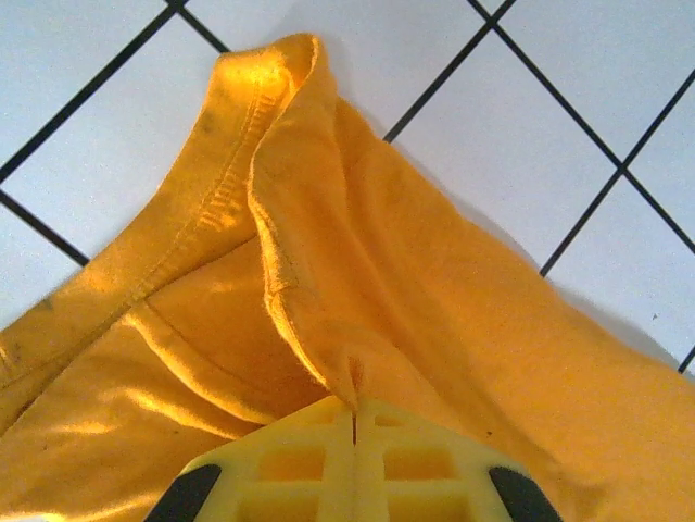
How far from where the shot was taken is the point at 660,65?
8.76 inches

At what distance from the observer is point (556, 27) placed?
209 mm

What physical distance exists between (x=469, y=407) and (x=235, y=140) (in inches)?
5.89

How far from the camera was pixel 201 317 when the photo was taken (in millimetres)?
166

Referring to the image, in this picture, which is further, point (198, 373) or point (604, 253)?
point (604, 253)

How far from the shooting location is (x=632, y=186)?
0.220 m

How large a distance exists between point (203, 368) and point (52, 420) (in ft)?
0.178

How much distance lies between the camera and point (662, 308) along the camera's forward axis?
22.5cm

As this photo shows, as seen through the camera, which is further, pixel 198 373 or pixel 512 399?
pixel 512 399

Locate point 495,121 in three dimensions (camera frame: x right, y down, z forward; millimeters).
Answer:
(71, -67, 203)

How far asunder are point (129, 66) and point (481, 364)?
0.191 metres

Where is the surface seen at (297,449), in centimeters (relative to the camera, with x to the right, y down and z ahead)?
(-0.8, 3.0, 7.0)

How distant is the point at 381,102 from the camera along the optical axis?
0.191 m

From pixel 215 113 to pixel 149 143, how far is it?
0.029m

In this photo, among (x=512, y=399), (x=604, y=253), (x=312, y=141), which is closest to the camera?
(x=312, y=141)

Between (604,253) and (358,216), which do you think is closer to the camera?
(358,216)

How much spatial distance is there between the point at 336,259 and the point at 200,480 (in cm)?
10.7

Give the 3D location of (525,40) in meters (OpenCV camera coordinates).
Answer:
(0.087, -0.107, 0.206)

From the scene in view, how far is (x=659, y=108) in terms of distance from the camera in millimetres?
223

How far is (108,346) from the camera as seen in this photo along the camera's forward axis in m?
0.159

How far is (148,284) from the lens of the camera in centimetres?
16.5

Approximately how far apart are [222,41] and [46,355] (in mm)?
141

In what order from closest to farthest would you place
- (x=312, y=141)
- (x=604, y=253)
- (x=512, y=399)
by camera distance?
(x=312, y=141) < (x=512, y=399) < (x=604, y=253)
